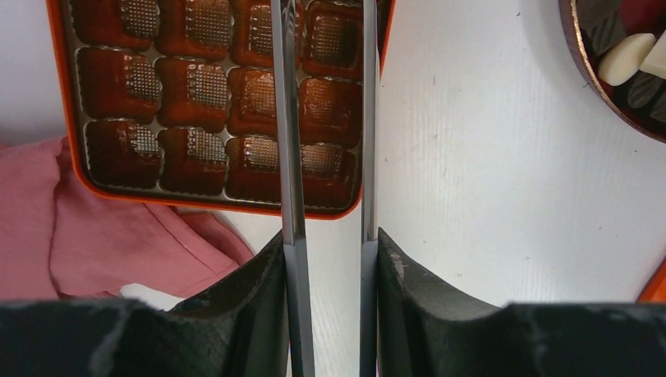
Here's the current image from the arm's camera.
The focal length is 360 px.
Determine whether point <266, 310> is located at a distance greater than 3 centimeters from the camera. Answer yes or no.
Yes
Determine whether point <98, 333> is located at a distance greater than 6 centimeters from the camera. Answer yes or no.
No
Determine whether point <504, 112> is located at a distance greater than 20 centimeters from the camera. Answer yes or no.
Yes
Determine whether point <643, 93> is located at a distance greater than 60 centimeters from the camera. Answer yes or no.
No
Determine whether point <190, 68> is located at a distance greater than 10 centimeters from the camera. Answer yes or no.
Yes
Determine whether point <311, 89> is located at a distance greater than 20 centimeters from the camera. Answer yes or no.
Yes
